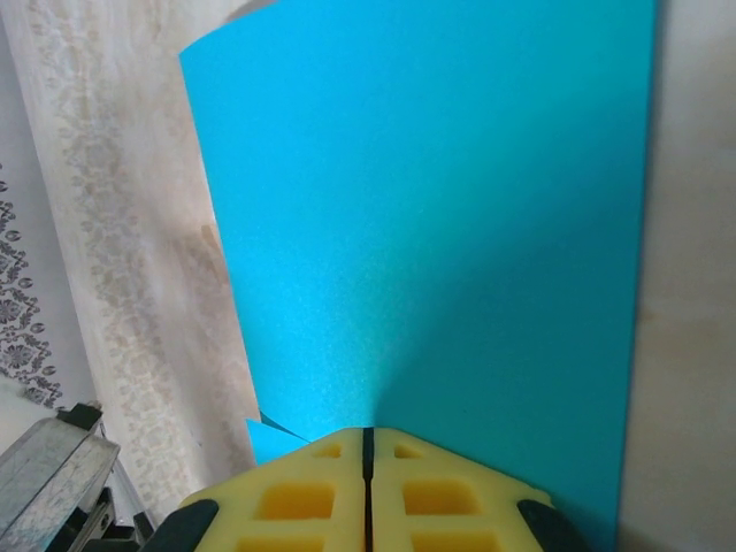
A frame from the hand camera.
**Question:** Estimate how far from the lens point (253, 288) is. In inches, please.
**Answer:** 5.0 inches

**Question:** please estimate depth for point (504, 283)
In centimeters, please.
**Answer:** 6.4 centimeters

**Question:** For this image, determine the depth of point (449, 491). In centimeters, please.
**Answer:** 7.0 centimeters

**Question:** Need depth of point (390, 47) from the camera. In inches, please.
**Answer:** 2.8 inches

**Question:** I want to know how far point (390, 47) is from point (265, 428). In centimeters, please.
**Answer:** 11.9 centimeters

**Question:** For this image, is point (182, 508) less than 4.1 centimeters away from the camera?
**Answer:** no

